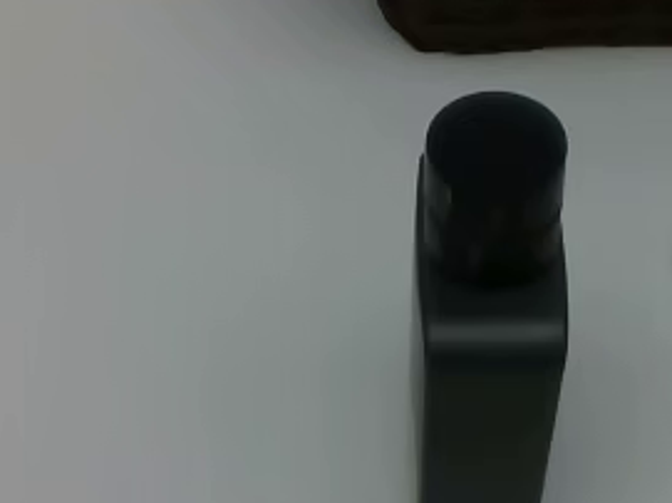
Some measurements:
depth reading for the pump bottle at (487, 335): 34.6 cm
the spot at pixel (48, 286) distance from lens: 48.8 cm
spatial distance the pump bottle at (487, 335) to the spot at pixel (353, 345): 13.0 cm
